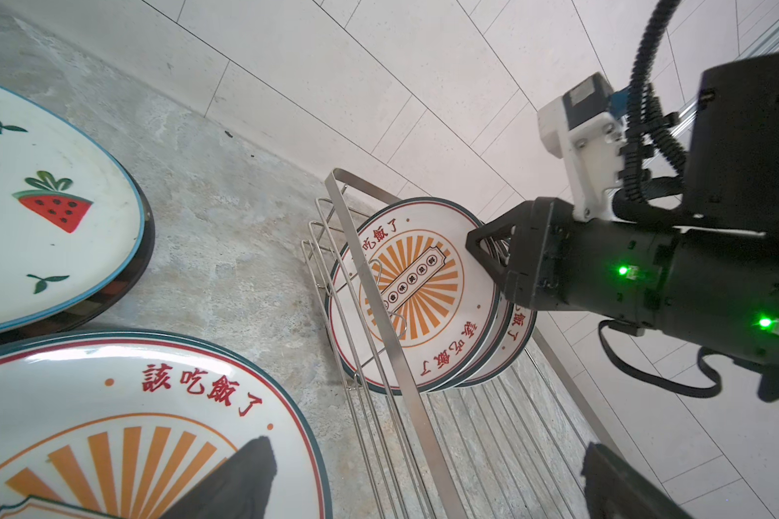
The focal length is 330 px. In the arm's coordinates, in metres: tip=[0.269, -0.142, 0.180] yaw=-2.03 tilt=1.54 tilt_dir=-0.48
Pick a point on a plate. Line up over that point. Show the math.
Plate: pixel (114, 416)
Going straight down, the gripper lands: below the picture
Offset right in the picture: about -0.087 m
Offset up in the picture: about 0.062 m
Picture right, in the arm's axes = (cos(yaw), sin(yaw)) = (cos(-2.03), sin(-2.03)) = (-0.443, -0.896)
Picture up, in the arm's axes = (-sin(yaw), cos(yaw)) = (0.896, -0.443)
Move = offset right * picture right + offset up * picture up = -0.087 * (-0.443, -0.896) + 0.062 * (0.896, -0.443) = (0.094, 0.050) m
Goal = tip + move = (0.269, -0.142) + (0.094, 0.050) = (0.363, -0.092) m
Length of the move = sqrt(0.094^2 + 0.050^2) = 0.106 m
Already lined up (within 0.02 m)? 0.106 >= 0.02, so no
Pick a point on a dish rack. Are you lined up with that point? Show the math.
Dish rack: pixel (471, 461)
Going straight down, the gripper lands: below the picture
Offset right in the picture: about 0.215 m
Offset up in the picture: about 0.169 m
Picture right, in the arm's axes = (cos(yaw), sin(yaw)) = (cos(-2.03), sin(-2.03)) = (-0.443, -0.896)
Picture up, in the arm's axes = (-sin(yaw), cos(yaw)) = (0.896, -0.443)
Move = offset right * picture right + offset up * picture up = 0.215 * (-0.443, -0.896) + 0.169 * (0.896, -0.443) = (0.056, -0.268) m
Goal = tip + move = (0.269, -0.142) + (0.056, -0.268) = (0.325, -0.410) m
Length of the move = sqrt(0.056^2 + (-0.268)^2) = 0.274 m
Lined up (within 0.02 m)? 0.274 >= 0.02, so no
